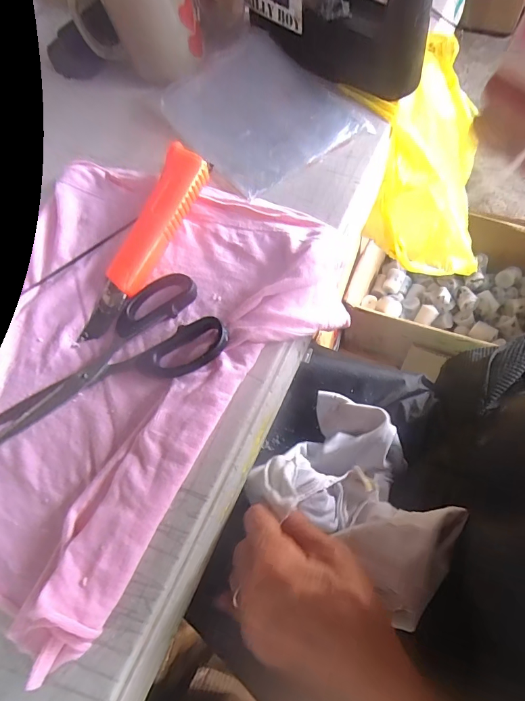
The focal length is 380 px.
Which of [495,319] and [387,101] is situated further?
[495,319]

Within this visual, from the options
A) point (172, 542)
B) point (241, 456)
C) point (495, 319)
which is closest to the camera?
point (172, 542)

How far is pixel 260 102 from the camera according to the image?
37.8 cm

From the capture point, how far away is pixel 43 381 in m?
0.28

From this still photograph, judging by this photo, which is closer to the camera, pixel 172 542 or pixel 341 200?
pixel 172 542

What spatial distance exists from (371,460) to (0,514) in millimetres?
279

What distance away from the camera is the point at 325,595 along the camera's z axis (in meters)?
0.19

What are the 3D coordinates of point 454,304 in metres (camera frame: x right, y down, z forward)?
(0.387, -0.090, 0.732)

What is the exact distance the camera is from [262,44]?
0.40m

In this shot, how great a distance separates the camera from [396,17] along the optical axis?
1.021ft

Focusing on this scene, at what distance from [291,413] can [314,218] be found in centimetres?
19.3

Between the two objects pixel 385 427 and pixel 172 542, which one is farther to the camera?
pixel 385 427

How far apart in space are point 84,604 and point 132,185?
0.31 metres

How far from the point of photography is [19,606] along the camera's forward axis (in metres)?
0.22

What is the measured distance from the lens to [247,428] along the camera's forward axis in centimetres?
25.0

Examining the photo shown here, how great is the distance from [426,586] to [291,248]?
0.25 meters

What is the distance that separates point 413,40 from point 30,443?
0.41m

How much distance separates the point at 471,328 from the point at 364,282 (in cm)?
27.2

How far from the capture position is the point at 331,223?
309mm

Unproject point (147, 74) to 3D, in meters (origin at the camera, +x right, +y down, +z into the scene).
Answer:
(-0.107, -0.263, 0.410)

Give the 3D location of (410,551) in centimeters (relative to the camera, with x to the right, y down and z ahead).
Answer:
(10.1, 13.8, 24.0)

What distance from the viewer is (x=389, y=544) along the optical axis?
0.25m

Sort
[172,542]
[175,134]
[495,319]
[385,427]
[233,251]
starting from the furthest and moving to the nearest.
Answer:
[495,319] > [175,134] > [385,427] > [233,251] > [172,542]
